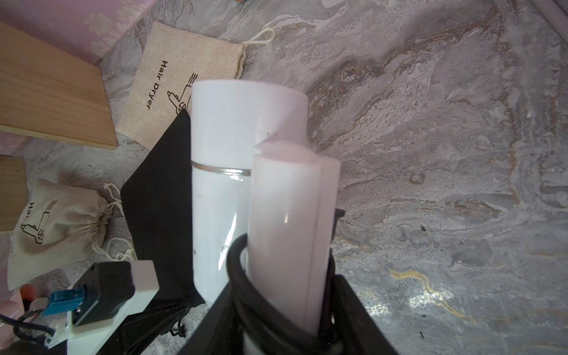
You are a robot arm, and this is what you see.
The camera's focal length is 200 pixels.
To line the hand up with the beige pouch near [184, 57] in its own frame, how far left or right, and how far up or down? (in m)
left 0.180 meters, up 0.103 meters
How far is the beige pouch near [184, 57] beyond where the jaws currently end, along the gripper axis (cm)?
roughly 33.7 centimeters
